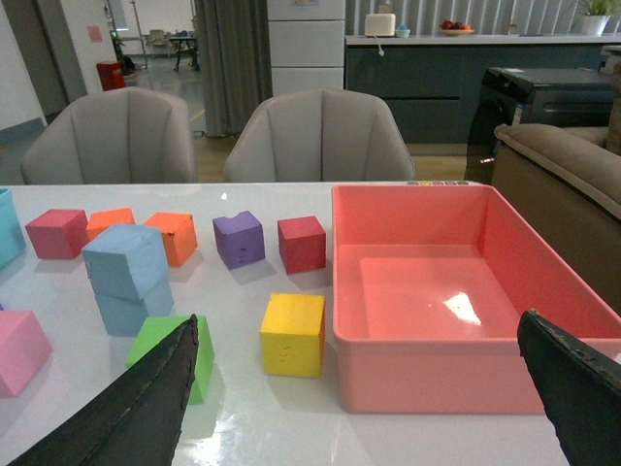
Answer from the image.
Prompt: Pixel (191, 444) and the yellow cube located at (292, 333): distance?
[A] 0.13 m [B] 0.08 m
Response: A

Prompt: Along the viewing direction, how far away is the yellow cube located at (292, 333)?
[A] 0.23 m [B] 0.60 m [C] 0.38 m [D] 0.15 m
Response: C

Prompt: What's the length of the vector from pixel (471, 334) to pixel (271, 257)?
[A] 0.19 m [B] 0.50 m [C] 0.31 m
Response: C

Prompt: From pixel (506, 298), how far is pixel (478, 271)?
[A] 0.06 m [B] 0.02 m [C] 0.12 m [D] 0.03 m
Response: A

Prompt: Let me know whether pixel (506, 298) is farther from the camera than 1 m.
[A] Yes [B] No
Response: B

